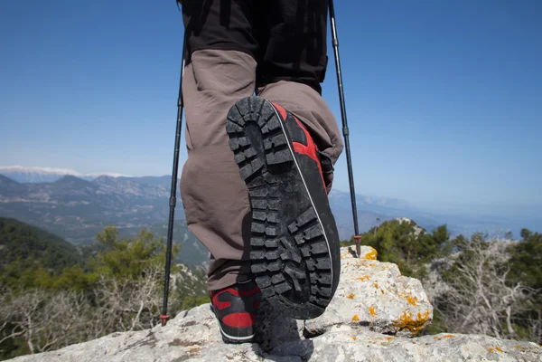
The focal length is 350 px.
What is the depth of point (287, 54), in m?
0.805
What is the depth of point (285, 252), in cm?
62.4
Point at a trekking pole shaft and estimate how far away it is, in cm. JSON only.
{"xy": [173, 193], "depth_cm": 105.5}
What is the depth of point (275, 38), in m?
0.787
